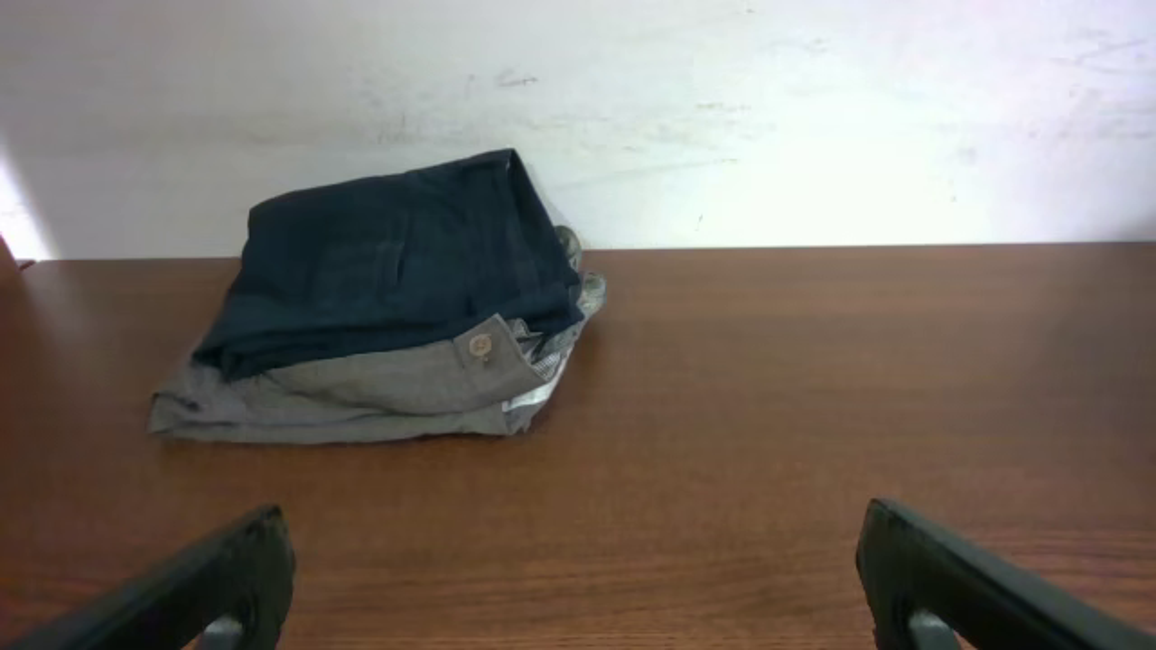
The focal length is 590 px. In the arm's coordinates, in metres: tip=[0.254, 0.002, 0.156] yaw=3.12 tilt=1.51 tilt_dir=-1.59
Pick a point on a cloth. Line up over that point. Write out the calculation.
Cloth: at (387, 259)
Spot straight below the gripper: below the image
Offset right in the image ~ -0.145 m
Offset up in the image ~ 0.340 m
Image right, in the arm's axes = (cos(yaw), sin(yaw)) = (cos(3.12), sin(3.12)) = (-1.000, 0.022)
Image up, in the arm's axes = (-sin(yaw), cos(yaw)) = (-0.022, -1.000)
Move = offset right * image right + offset up * image up = -0.145 * (-1.000, 0.022) + 0.340 * (-0.022, -1.000) = (0.138, -0.343) m
Goal = tip + move = (0.254, 0.002) + (0.138, -0.343) = (0.392, -0.341) m
Distance to move = sqrt(0.138**2 + (-0.343)**2) = 0.370 m
Lined up already (within 0.02 m)? 0.370 >= 0.02, so no
